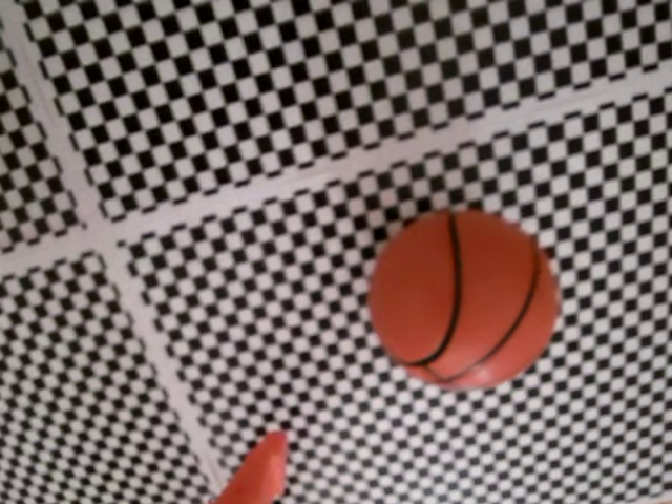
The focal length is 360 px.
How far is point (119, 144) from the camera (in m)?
0.133
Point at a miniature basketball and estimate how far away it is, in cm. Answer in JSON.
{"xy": [462, 299], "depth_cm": 10.2}
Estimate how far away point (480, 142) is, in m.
0.134
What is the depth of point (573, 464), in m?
0.193
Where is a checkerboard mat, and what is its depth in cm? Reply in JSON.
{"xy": [264, 126], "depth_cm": 13.2}
